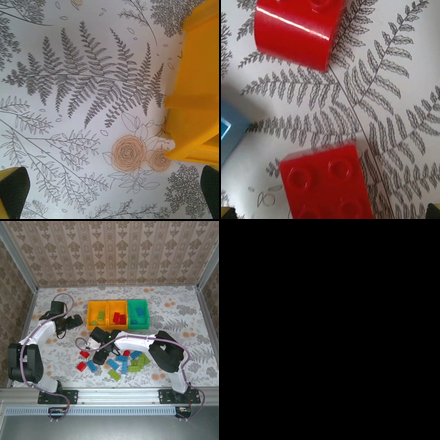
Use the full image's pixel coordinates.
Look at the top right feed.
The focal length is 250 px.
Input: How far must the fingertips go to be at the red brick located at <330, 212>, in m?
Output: 0.006
